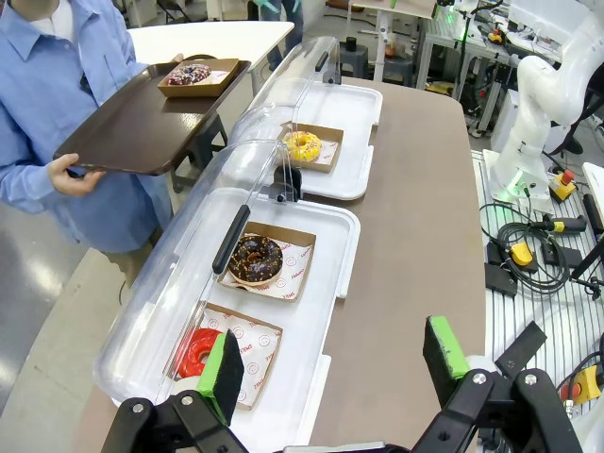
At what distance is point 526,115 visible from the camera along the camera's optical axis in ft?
2.447

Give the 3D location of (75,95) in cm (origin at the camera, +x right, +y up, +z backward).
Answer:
(-43.3, 26.0, -52.1)

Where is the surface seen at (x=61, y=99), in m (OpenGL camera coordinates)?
(-0.453, 0.249, -0.501)

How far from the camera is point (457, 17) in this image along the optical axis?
2110 millimetres

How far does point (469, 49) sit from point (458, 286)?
1936 mm

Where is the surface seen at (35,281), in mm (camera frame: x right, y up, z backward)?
(-1528, -291, -1531)

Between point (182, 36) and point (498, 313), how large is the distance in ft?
5.434

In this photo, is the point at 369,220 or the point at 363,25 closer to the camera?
the point at 369,220

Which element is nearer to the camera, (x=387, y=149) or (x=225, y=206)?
(x=225, y=206)

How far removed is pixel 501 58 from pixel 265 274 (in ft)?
7.178

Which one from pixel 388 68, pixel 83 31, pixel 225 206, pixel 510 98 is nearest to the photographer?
pixel 225 206

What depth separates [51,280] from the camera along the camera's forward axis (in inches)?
60.67

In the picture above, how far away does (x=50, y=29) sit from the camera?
0.434m

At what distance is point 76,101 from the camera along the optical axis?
528 mm

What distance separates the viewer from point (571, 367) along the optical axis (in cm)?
57.0

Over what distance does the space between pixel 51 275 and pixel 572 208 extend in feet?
7.938

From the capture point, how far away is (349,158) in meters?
0.750

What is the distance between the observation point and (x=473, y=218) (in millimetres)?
655

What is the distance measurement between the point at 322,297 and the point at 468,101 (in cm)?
256.6

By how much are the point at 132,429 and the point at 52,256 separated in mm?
2103

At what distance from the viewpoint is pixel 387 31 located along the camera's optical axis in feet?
6.353

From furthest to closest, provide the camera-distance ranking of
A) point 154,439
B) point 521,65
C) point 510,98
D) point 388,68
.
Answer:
1. point 388,68
2. point 510,98
3. point 521,65
4. point 154,439

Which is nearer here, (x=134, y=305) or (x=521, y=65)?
(x=134, y=305)
